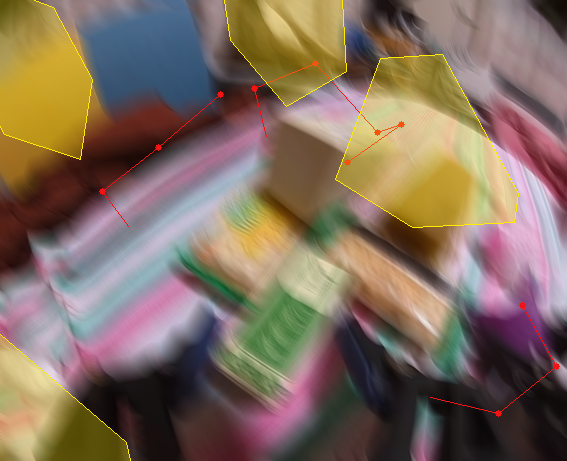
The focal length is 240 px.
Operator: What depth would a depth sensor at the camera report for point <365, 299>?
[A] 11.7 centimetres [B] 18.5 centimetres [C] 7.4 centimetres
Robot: A
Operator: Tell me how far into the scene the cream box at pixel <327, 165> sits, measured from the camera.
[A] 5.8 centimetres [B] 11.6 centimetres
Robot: B
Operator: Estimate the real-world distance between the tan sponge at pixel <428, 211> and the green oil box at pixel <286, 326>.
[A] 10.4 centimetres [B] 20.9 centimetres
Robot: A
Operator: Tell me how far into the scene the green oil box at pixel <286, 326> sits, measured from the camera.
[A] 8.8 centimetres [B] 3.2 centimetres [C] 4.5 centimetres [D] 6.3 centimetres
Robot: A
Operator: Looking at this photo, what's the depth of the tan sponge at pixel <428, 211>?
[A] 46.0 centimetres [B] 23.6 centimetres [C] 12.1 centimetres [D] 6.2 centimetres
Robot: C
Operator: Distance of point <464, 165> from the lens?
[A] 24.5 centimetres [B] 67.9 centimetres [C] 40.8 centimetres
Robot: A
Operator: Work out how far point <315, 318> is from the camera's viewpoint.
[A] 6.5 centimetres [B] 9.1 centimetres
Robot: B
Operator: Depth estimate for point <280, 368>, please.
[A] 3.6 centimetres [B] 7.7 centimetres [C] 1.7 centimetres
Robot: B
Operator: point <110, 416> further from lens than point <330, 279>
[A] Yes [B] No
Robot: B
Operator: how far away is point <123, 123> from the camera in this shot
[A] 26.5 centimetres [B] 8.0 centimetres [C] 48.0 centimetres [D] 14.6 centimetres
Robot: A
